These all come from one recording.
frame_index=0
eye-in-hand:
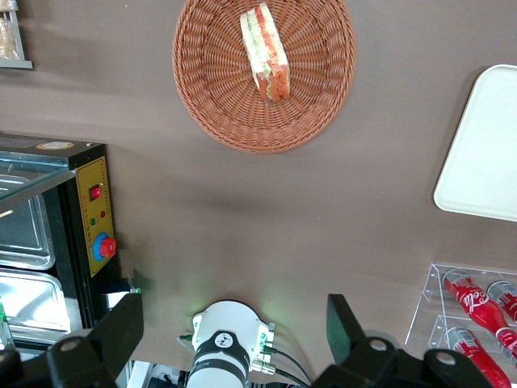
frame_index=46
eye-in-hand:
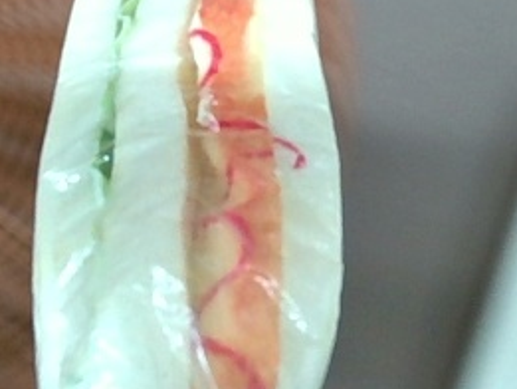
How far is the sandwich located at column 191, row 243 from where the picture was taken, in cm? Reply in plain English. Relative to the camera, the sandwich located at column 191, row 243 sits at a depth of 11.0 centimeters.
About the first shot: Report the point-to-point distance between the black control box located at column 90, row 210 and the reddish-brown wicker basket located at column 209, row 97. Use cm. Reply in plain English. The distance from the black control box located at column 90, row 210 to the reddish-brown wicker basket located at column 209, row 97 is 31.3 centimeters.
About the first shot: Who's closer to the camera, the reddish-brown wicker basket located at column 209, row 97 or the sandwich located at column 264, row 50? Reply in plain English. Between the sandwich located at column 264, row 50 and the reddish-brown wicker basket located at column 209, row 97, the nearer to the camera turns out to be the sandwich.
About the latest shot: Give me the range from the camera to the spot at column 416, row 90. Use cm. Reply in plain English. The range from the camera to the spot at column 416, row 90 is 25.5 centimeters.
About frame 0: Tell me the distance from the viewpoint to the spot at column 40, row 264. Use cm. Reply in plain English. Seen from the camera, the spot at column 40, row 264 lies at a depth of 60.7 centimeters.
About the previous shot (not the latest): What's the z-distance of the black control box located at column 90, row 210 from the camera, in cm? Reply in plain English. The camera is separated from the black control box located at column 90, row 210 by 59.6 centimeters.
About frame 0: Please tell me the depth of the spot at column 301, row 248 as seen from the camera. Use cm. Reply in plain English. The z-distance from the camera to the spot at column 301, row 248 is 68.4 centimeters.
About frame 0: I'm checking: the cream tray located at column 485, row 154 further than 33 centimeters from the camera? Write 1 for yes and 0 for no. 1
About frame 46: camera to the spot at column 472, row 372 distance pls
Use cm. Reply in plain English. The camera is separated from the spot at column 472, row 372 by 28.2 centimeters.
